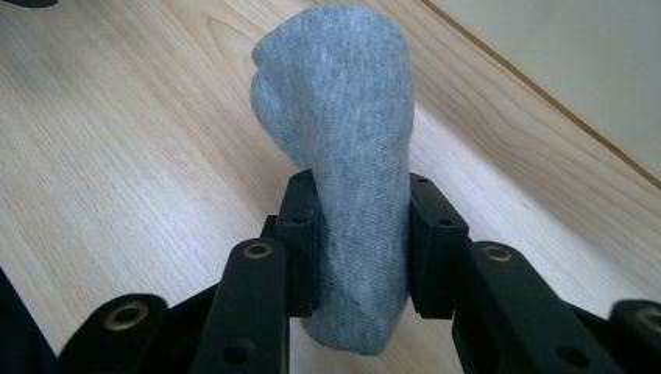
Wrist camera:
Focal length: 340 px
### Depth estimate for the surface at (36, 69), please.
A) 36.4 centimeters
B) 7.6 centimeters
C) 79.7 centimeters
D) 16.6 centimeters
D) 16.6 centimeters

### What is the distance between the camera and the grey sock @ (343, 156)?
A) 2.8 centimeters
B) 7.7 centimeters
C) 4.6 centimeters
B) 7.7 centimeters

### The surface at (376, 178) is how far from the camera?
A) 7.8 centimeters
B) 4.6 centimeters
A) 7.8 centimeters

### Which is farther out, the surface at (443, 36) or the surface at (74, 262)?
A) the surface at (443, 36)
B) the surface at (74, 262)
A) the surface at (443, 36)

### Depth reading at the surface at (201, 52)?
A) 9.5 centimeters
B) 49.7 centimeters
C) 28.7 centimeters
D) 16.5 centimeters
D) 16.5 centimeters

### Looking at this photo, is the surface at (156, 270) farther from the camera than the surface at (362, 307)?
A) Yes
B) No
A) Yes

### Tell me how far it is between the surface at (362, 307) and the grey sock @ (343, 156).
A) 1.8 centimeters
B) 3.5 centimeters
B) 3.5 centimeters

